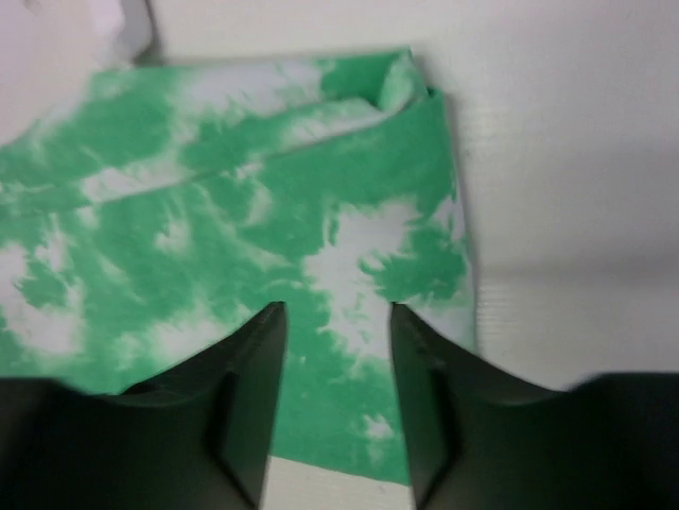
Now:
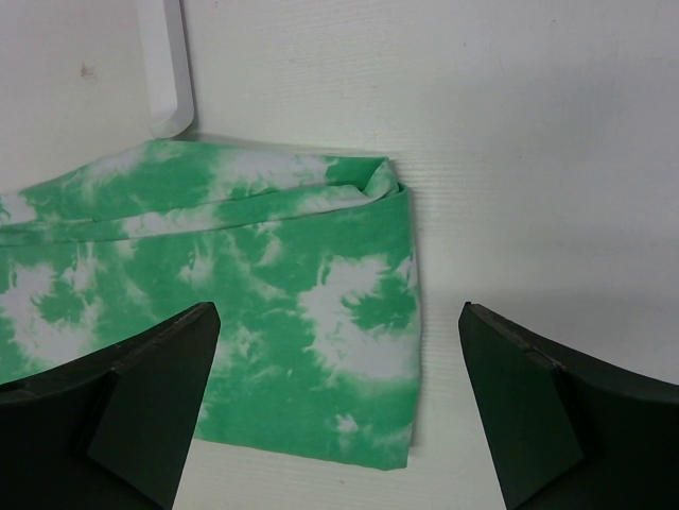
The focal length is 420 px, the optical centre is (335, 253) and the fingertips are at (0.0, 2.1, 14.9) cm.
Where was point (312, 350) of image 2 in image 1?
[328, 331]
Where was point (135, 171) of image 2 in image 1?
[82, 116]
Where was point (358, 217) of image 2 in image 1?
[367, 143]
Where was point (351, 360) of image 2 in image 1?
[379, 343]
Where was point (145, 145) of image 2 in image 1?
[92, 80]
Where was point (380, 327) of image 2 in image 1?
[416, 299]
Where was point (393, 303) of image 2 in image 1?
[431, 265]
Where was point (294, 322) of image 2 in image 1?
[302, 296]
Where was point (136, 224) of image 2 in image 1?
[95, 185]
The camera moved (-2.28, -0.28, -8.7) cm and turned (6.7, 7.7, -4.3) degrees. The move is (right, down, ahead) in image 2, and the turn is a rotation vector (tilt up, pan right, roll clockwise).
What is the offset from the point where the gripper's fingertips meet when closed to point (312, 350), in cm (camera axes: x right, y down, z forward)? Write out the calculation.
Match in image 1: (328, 331)
Lens distortion: small
Without the rotation = (328, 331) rotated by (-6.7, -7.7, 4.3) degrees = (262, 382)
Parallax in x = 262 − 312 = -50 px
Pixels from centre = 262 − 335 = -73 px
Depth = (focal length × move right − pixels from centre × move ahead) ÷ parallax = (420 × (-2.28) − (-73) × (-8.7)) ÷ (-50) = (-957.6 − 635.1) ÷ (-50) = -1592.7 ÷ (-50) = 31.9 cm
Right of the camera = (x − centre x) × depth ÷ focal length = (312 − 335) × 31.9 ÷ 420 = -1.7 cm
Down from the camera = (y − centre y) × depth ÷ focal length = (350 − 253) × 31.9 ÷ 420 = 7.4 cm
From the fingertips = (right, down, depth) − fingertips = (-1.7, 7.4, 31.9) − (0.0, 2.1, 14.9) = (-1.7, 5.3, 17.0) cm
If I closed now, would that point be between the fingertips? no
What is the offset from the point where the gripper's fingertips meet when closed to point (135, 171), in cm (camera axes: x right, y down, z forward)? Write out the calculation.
Match in image 1: (82, 116)
Lens distortion: small
Without the rotation = (82, 116) rotated by (-6.7, -7.7, 4.3) degrees = (19, 137)
Parallax in x = 19 − 135 = -116 px
Pixels from centre = 19 − 335 = -316 px
Depth = (focal length × move right − pixels from centre × move ahead) ÷ parallax = (420 × (-2.28) − (-316) × (-8.7)) ÷ (-116) = (-957.6 − 2749.2) ÷ (-116) = -3706.8 ÷ (-116) = 32.0 cm
Right of the camera ≈ -15.4 cm
Down from the camera ≈ -6.3 cm
From the fingertips = (right, down, depth) − fingertips = (-15.4, -6.3, 32.0) − (0.0, 2.1, 14.9) = (-15.4, -8.4, 17.1) cm
If I closed now, would that point be between the fingertips? no
